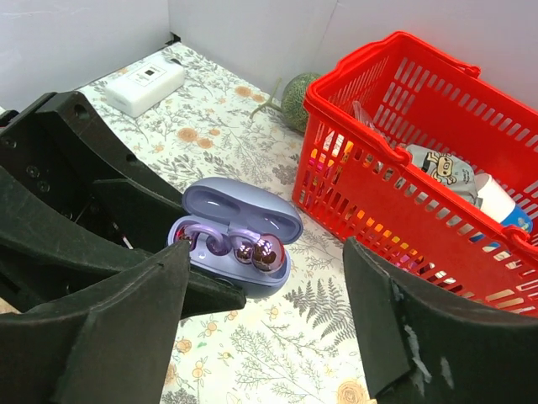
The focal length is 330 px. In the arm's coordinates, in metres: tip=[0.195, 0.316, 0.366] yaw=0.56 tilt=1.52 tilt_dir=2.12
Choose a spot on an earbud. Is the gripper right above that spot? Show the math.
Earbud: pixel (267, 252)
Spot straight below the gripper: (265, 250)
Gap right in the image ≈ 0.001 m
Gap up in the image ≈ -0.001 m
Image right, in the arm's axes = (cos(yaw), sin(yaw)) = (cos(0.56), sin(0.56)) = (0.847, 0.531)
Image up, in the arm's axes = (-sin(yaw), cos(yaw)) = (-0.531, 0.847)
Move = gap right × image right + gap up × image up = 0.001 × (0.847, 0.531) + (-0.001) × (-0.531, 0.847) = (0.001, 0.000) m
New position = tip + move = (0.195, 0.316) + (0.001, 0.000) = (0.196, 0.316) m
Length of the move = √(0.001² + 0.000²) = 0.001 m
Lined up (within 0.02 m)? 0.001 < 0.02, so yes
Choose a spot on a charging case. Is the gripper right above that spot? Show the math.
Charging case: pixel (223, 204)
Spot straight below the gripper: (265, 250)
Gap right in the image ≈ -0.021 m
Gap up in the image ≈ 0.024 m
Image right, in the arm's axes = (cos(yaw), sin(yaw)) = (cos(0.56), sin(0.56)) = (0.847, 0.531)
Image up, in the arm's axes = (-sin(yaw), cos(yaw)) = (-0.531, 0.847)
Move = gap right × image right + gap up × image up = -0.021 × (0.847, 0.531) + 0.024 × (-0.531, 0.847) = (-0.031, 0.009) m
New position = tip + move = (0.195, 0.316) + (-0.031, 0.009) = (0.164, 0.325) m
Length of the move = √((-0.031)² + 0.009²) = 0.032 m
Lined up (within 0.02 m)? 0.032 ≥ 0.02, so no
